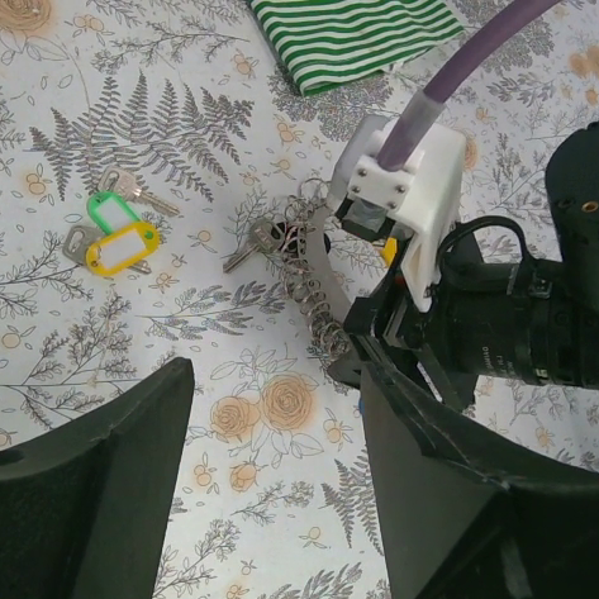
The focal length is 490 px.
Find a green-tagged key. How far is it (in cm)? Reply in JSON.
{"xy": [110, 212], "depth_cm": 30.8}
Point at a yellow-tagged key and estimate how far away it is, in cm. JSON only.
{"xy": [127, 246], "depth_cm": 30.7}
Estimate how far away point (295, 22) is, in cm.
38.5
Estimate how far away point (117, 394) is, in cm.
29.6
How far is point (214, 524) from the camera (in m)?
0.307
